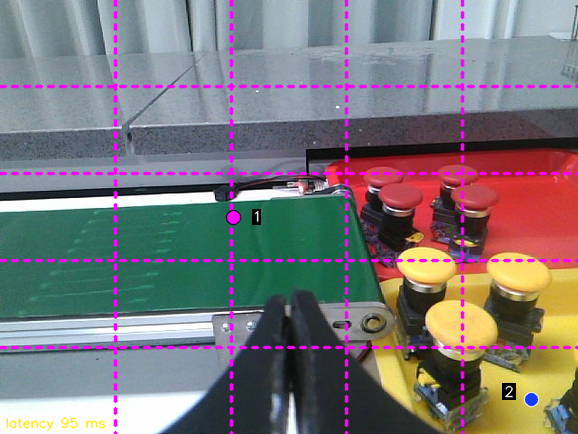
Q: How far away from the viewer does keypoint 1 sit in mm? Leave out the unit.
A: 390
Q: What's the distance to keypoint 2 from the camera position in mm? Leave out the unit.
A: 292
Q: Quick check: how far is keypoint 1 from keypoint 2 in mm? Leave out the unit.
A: 256
